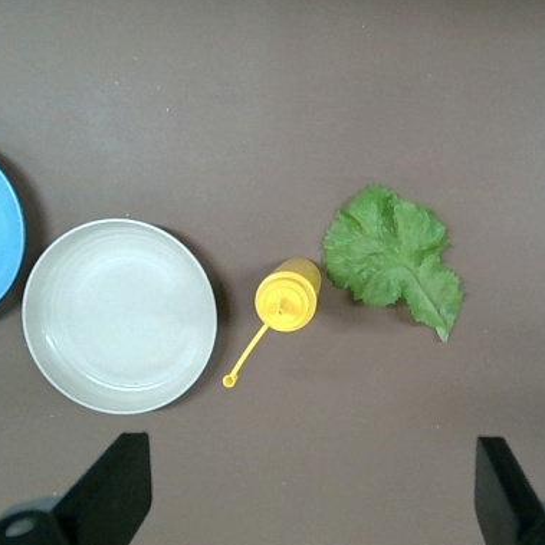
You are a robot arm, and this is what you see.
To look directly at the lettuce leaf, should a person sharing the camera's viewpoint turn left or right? right
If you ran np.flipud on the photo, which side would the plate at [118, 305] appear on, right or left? left
